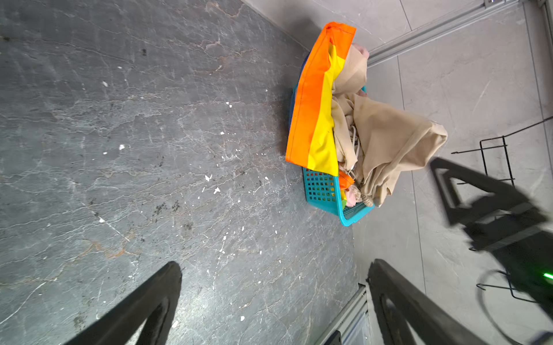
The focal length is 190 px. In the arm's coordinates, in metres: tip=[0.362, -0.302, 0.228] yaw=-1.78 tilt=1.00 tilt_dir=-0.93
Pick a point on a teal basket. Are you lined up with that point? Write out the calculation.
Teal basket: at (321, 183)
Where the gripper would land if lowered straight down: (149, 238)
Gap right in the image ≈ 0.304 m
Gap up in the image ≈ 0.084 m
Image right, in the arm's axes = (cos(yaw), sin(yaw)) = (cos(-1.78), sin(-1.78)) = (-0.208, -0.978)
Image up, in the arm's axes = (-sin(yaw), cos(yaw)) = (0.978, -0.208)
Move = gap right × image right + gap up × image up = 0.304 × (-0.208, -0.978) + 0.084 × (0.978, -0.208) = (0.019, -0.315) m
Goal = tip + move = (0.362, -0.302) + (0.019, -0.315) = (0.381, -0.617) m
Distance to move = √(0.019² + (-0.315)²) = 0.316 m
Lined up (within 0.02 m)? 0.316 ≥ 0.02, so no
